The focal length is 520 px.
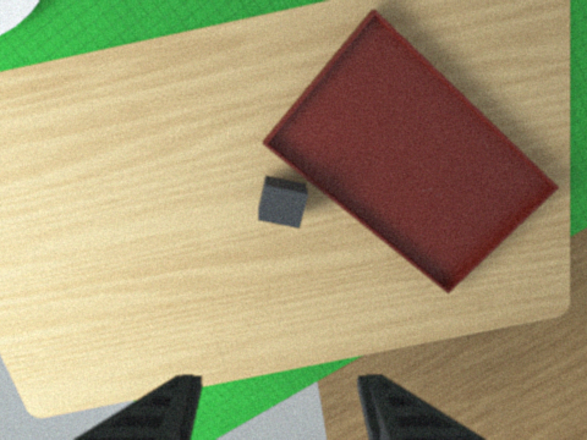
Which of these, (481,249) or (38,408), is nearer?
(481,249)

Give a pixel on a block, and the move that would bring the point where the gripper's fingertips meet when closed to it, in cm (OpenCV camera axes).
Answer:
(283, 202), offset (-0.4, -5.8, 23.4)

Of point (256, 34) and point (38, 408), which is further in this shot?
point (38, 408)

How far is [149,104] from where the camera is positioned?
1.226 feet

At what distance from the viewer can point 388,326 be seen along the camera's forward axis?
1.490 feet

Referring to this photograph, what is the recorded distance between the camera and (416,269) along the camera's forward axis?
436 mm

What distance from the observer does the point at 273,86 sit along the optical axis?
37.5cm

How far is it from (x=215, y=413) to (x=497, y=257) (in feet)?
0.94

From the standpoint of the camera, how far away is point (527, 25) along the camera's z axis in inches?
14.60

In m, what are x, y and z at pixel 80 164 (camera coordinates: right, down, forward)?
(-0.160, -0.042, 0.386)

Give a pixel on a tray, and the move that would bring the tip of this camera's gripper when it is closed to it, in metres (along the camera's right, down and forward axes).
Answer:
(409, 155), offset (0.092, -0.094, 0.252)

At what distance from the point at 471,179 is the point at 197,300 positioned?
0.795 ft

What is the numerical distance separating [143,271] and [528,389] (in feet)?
1.99

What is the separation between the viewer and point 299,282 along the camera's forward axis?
433mm

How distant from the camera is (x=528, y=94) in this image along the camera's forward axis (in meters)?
0.39

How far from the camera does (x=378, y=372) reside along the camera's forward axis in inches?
38.06

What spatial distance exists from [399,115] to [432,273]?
13.7 cm

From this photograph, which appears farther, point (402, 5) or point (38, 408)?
point (38, 408)

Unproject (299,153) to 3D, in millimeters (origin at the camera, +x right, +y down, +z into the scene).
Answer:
(4, -50, 391)
